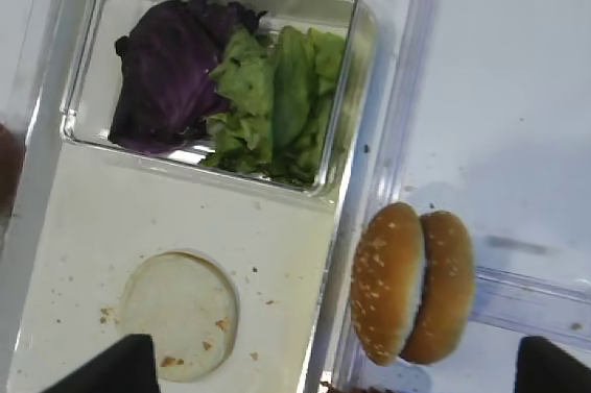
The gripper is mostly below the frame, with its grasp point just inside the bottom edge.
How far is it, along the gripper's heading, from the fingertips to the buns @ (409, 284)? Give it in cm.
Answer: around 12.9 cm
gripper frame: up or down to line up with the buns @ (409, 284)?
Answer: down
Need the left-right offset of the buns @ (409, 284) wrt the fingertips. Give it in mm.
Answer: right by 37 mm
